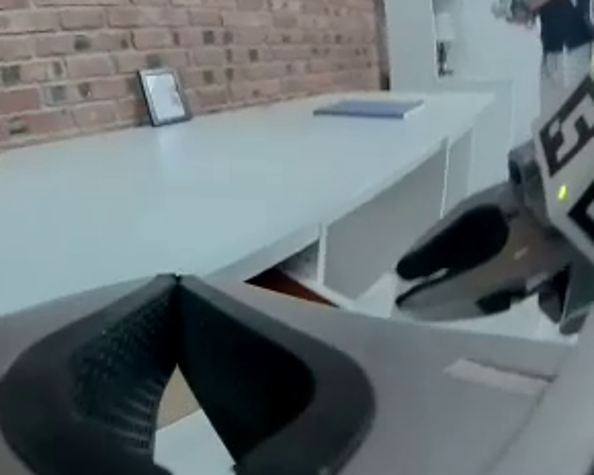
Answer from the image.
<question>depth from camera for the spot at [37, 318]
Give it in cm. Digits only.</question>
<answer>6.6</answer>
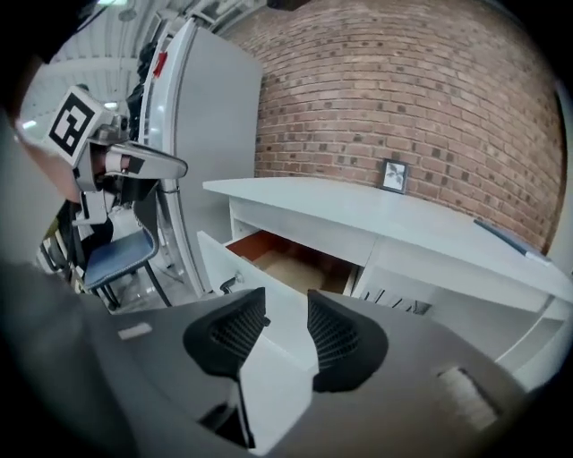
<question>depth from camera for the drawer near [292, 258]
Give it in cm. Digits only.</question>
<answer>42.3</answer>
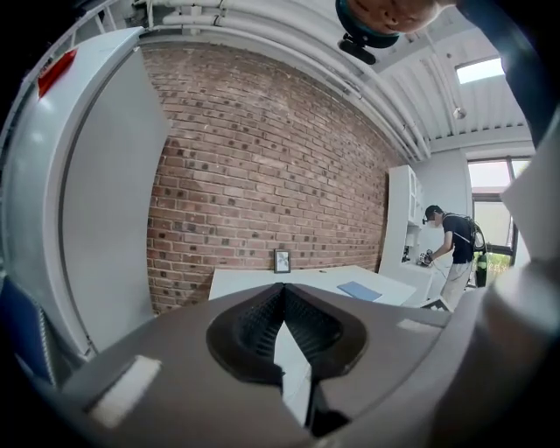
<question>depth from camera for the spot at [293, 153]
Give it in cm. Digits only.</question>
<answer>84.0</answer>
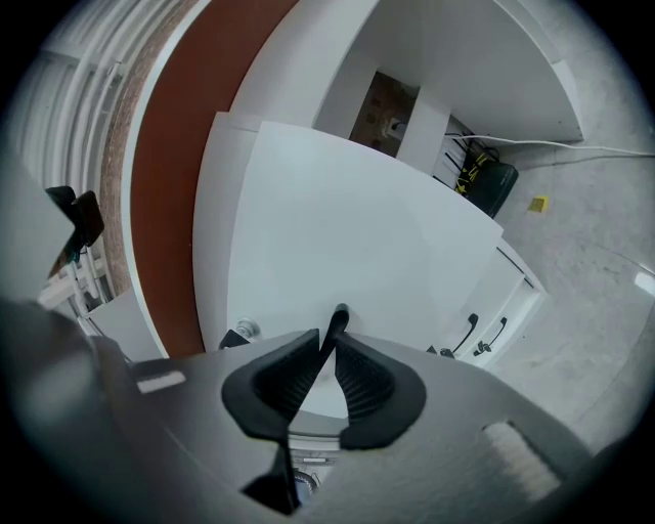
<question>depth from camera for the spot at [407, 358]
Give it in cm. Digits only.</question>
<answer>6.5</answer>
